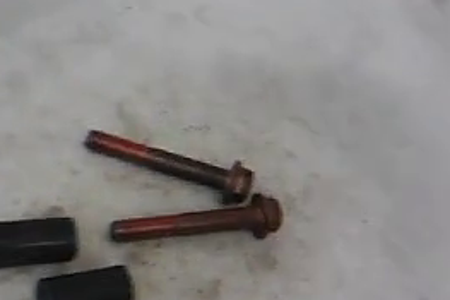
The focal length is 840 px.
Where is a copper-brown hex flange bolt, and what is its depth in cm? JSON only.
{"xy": [231, 182], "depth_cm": 36.3}
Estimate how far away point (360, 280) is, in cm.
37.9
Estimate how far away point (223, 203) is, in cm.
37.1
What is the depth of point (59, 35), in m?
0.384
